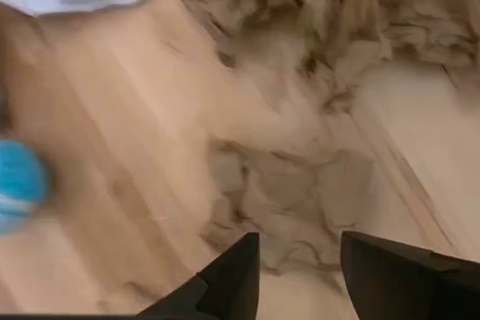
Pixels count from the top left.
Q: Please say distance from gripper finger tip until the flattened brown wad near (292, 200). Report lengths in cm.
A: 5.5
